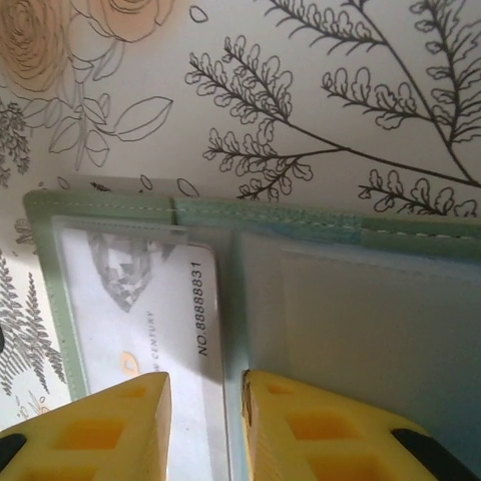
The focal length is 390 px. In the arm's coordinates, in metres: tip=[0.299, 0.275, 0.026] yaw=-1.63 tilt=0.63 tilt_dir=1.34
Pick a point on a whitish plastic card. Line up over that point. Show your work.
Whitish plastic card: at (141, 293)
Where the gripper would land: (217, 377)
Error right in the picture ~ -0.023 m
Error up in the picture ~ 0.017 m
Picture right, in the arm's axes = (cos(yaw), sin(yaw)) = (cos(-1.63), sin(-1.63)) = (-0.059, -0.998)
Picture up, in the arm's axes = (-sin(yaw), cos(yaw)) = (0.998, -0.059)
Move = error right * picture right + error up * picture up = -0.023 * (-0.059, -0.998) + 0.017 * (0.998, -0.059) = (0.018, 0.022) m
Goal = tip + move = (0.299, 0.275) + (0.018, 0.022) = (0.317, 0.297) m
Distance to move = sqrt(0.018**2 + 0.022**2) = 0.028 m
Lined up before the move (within 0.02 m)? 0.028 >= 0.02, so no
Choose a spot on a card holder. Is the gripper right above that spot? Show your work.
Card holder: at (409, 333)
Where the gripper would land: (217, 377)
Error right in the picture ~ 0.039 m
Error up in the picture ~ 0.024 m
Picture right, in the arm's axes = (cos(yaw), sin(yaw)) = (cos(-1.63), sin(-1.63)) = (-0.059, -0.998)
Picture up, in the arm's axes = (-sin(yaw), cos(yaw)) = (0.998, -0.059)
Move = error right * picture right + error up * picture up = 0.039 * (-0.059, -0.998) + 0.024 * (0.998, -0.059) = (0.022, -0.040) m
Goal = tip + move = (0.299, 0.275) + (0.022, -0.040) = (0.321, 0.235) m
Distance to move = sqrt(0.022**2 + (-0.040)**2) = 0.046 m
Lined up (within 0.02 m)? 0.046 >= 0.02, so no
